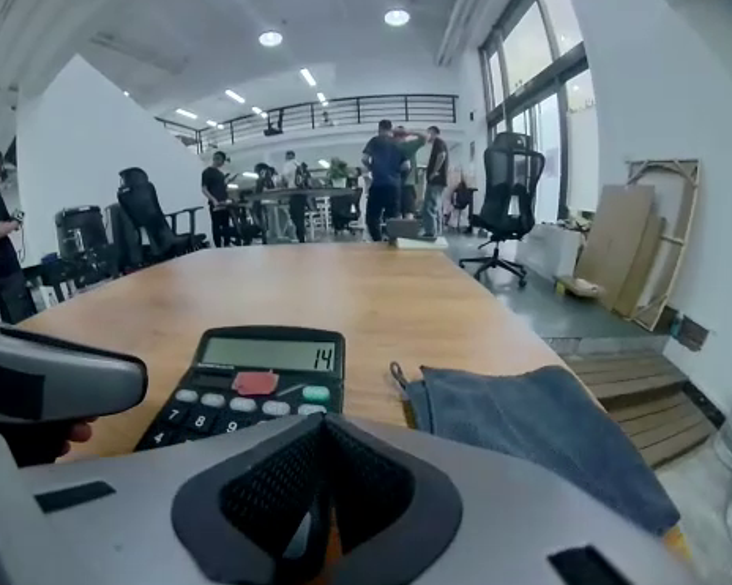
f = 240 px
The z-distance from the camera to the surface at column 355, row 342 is 9.8 inches.
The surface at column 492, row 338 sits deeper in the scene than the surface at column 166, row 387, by 4.1 inches.
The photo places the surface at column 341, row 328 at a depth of 10.9 inches.
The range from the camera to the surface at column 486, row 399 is 6.1 inches.
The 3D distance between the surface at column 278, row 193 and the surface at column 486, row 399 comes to 64.9 inches.
